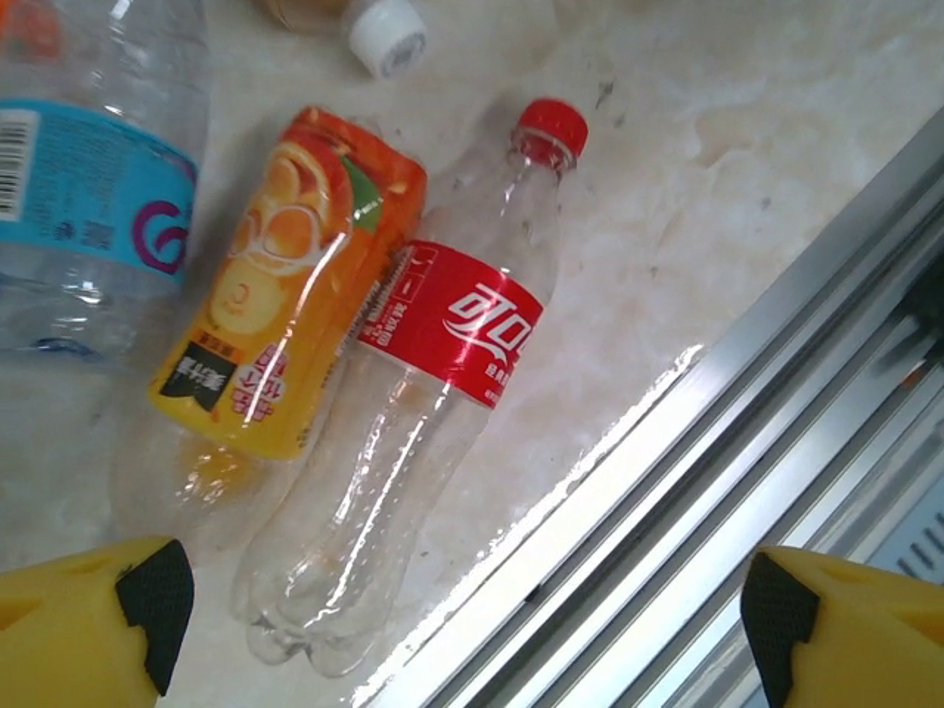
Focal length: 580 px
A hand sweeping in sideways from the left side of the frame would come level with which one first, the red cap at pixel (555, 123) or the orange-labelled bottle at pixel (282, 295)?

the orange-labelled bottle

From the camera's view, which way should the orange-labelled bottle at pixel (282, 295) not be slid if it is meant to get closer to the red cap at pixel (555, 123) sideways: right or left?

left

If the items were numbered upward starting from the bottom of the picture, which of the red cap at pixel (555, 123) or the orange-labelled bottle at pixel (282, 295) gets the smaller number?

the orange-labelled bottle

